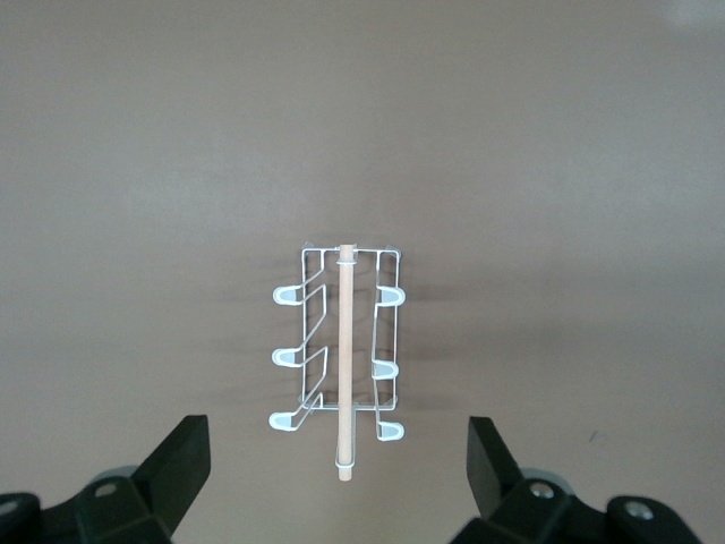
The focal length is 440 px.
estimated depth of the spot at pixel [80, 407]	63 centimetres
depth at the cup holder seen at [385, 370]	47 centimetres
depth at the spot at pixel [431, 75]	58 centimetres
